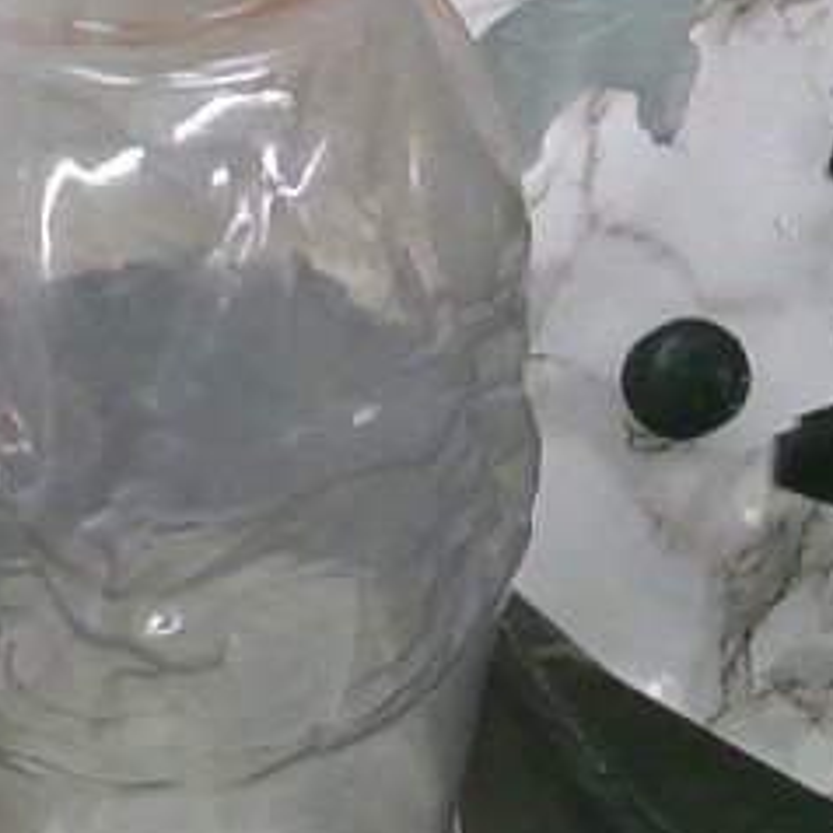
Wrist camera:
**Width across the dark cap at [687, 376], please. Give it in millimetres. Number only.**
32

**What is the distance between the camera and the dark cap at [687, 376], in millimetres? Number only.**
341

